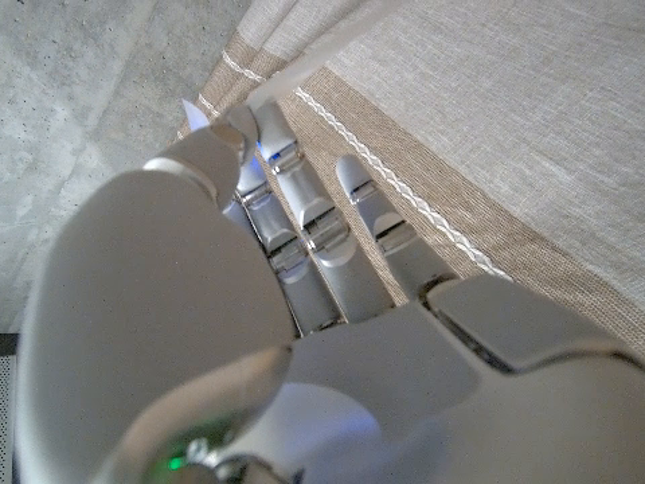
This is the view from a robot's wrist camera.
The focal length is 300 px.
Query: What's the distance to the surface at <78, 170> from the camera position?
1. 13.9 in 2. 6.9 in 3. 27.9 in
Result: 3
Query: The surface at <285, 159> and the surface at <528, 168>: which of them is farther from the lens?
1. the surface at <528, 168> 2. the surface at <285, 159>
Result: 1
Query: Find the distance between the surface at <417, 19> and the camera.
1. 68.7 in 2. 43.6 in 3. 17.5 in 4. 27.7 in
Result: 3
Query: Let me know the depth of the surface at <449, 205>.
1. 27.1 in 2. 14.9 in
Result: 2
Query: does the camera sit more than 0.86 in from the surface at <196, 326>
1. Yes 2. No
Result: 1
Query: How far is the surface at <475, 98> from where the picture was taken?
1. 7.2 in 2. 1.6 in 3. 3.4 in 4. 15.3 in
Result: 4
